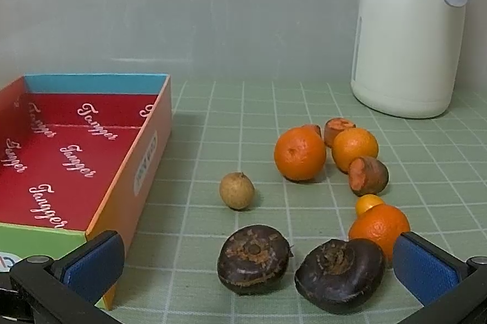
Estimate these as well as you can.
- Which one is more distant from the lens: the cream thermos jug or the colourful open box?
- the cream thermos jug
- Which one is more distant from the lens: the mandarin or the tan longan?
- the tan longan
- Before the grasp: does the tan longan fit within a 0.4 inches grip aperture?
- no
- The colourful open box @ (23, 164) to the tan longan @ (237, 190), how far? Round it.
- 8 inches
